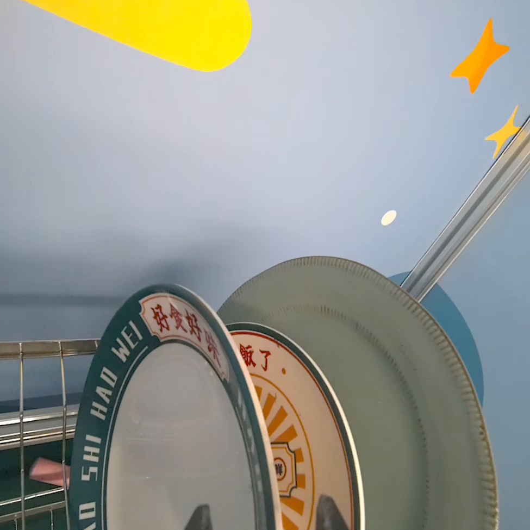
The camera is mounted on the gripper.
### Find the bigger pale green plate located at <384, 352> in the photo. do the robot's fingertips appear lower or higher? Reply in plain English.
The robot's fingertips are lower in the photo.

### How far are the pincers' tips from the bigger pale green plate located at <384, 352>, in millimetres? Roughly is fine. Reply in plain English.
Right now, the bigger pale green plate located at <384, 352> is 117 mm from the gripper tips.

